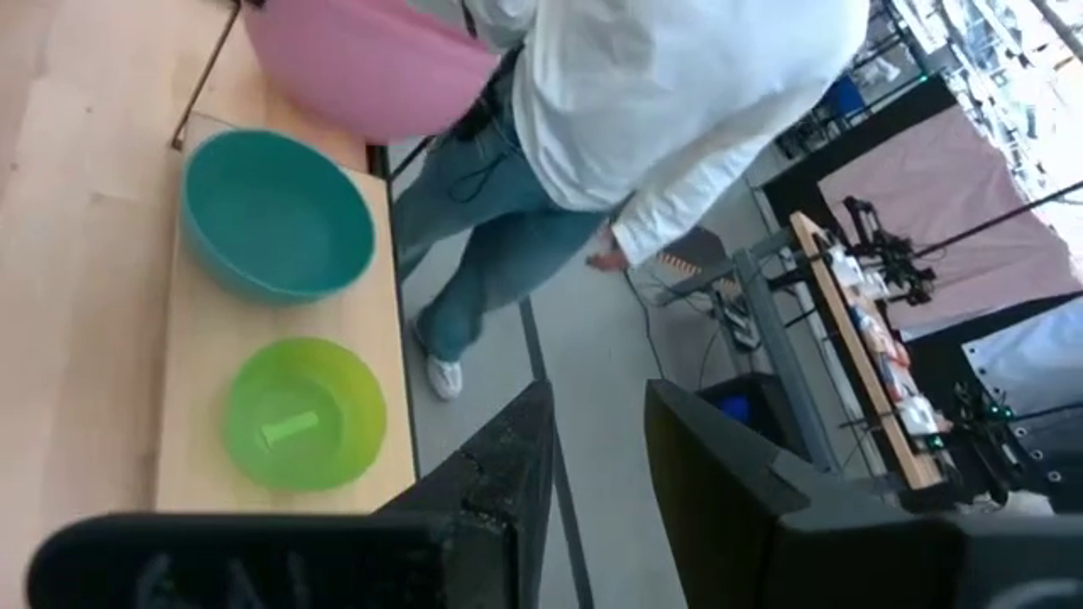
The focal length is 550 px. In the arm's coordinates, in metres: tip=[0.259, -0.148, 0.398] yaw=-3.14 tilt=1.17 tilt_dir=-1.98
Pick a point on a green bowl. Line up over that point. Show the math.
Green bowl: at (307, 413)
Going straight down, the gripper lands: below the image
Gap right in the image: about 0.062 m
Gap up in the image: about 0.146 m
Image right, in the arm's axes = (cos(yaw), sin(yaw)) = (cos(-3.14), sin(-3.14)) = (-1.000, -0.002)
Image up, in the arm's axes = (-sin(yaw), cos(yaw)) = (0.002, -1.000)
Move = gap right * image right + gap up * image up = 0.062 * (-1.000, -0.002) + 0.146 * (0.002, -1.000) = (-0.062, -0.146) m
New position = tip + move = (0.259, -0.148) + (-0.062, -0.146) = (0.197, -0.294) m
Distance to move = sqrt((-0.062)^2 + (-0.146)^2) = 0.159 m
Lined up to begin with (within 0.02 m)? 0.159 >= 0.02, so no
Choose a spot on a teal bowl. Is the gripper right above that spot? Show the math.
Teal bowl: at (276, 220)
Going straight down, the gripper lands: below the image
Gap right in the image: about -0.018 m
Gap up in the image: about 0.291 m
Image right, in the arm's axes = (cos(yaw), sin(yaw)) = (cos(-3.14), sin(-3.14)) = (-1.000, -0.002)
Image up, in the arm's axes = (-sin(yaw), cos(yaw)) = (0.002, -1.000)
Move = gap right * image right + gap up * image up = -0.018 * (-1.000, -0.002) + 0.291 * (0.002, -1.000) = (0.019, -0.291) m
New position = tip + move = (0.259, -0.148) + (0.019, -0.291) = (0.278, -0.439) m
Distance to move = sqrt(0.019^2 + (-0.291)^2) = 0.292 m
Lined up (within 0.02 m)? 0.292 >= 0.02, so no
